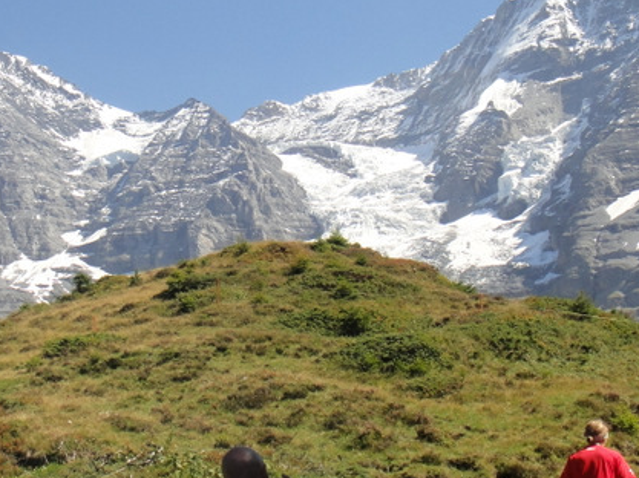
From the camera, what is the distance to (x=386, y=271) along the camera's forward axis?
47.4 meters

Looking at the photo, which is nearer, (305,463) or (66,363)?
(305,463)

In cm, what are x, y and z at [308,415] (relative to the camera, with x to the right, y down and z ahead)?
(-33, 496, 2497)

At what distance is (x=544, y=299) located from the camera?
46.7 m

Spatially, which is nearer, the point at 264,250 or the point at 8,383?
the point at 8,383

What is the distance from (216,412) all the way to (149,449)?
412 centimetres

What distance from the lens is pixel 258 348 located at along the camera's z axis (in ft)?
109

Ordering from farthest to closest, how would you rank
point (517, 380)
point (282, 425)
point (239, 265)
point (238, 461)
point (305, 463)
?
point (239, 265), point (517, 380), point (282, 425), point (305, 463), point (238, 461)

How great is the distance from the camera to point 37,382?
30.7 metres

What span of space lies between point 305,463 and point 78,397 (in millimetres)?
10583

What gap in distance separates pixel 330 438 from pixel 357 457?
68.9 inches

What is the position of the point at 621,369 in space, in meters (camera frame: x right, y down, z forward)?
(10.59, 4.56, 31.61)

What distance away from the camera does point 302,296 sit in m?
41.7

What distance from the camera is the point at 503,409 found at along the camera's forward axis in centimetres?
2588

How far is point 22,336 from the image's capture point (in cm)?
4055

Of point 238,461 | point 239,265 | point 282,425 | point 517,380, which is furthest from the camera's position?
point 239,265

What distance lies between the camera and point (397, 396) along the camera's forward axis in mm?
27657

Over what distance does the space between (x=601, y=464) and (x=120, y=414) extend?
702 inches

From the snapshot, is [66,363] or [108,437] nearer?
[108,437]

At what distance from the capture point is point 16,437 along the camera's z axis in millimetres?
23123

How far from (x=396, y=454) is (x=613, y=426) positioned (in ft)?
20.9

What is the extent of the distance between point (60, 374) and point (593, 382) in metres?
18.3

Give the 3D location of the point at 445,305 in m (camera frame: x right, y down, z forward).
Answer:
(5.84, 3.07, 41.35)
